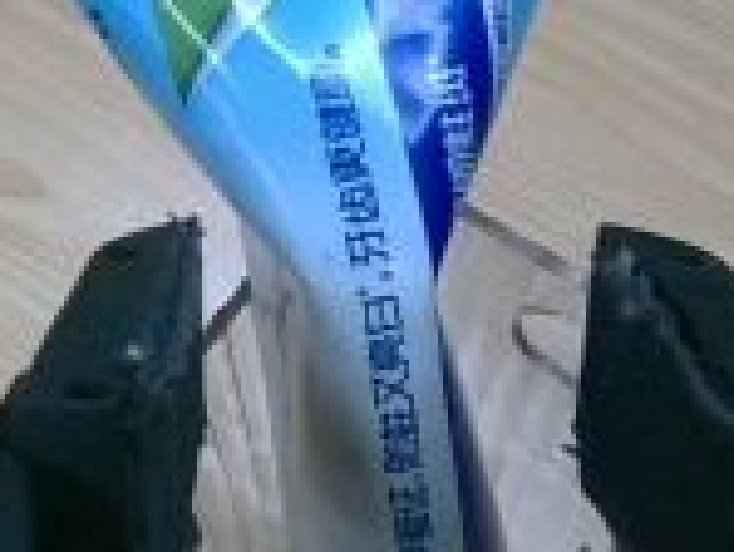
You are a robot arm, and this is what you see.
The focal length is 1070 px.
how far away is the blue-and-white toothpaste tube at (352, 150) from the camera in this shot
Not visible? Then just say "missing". I'd estimate 10.2cm.
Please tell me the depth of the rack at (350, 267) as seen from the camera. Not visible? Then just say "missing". missing
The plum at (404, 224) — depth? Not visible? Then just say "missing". missing
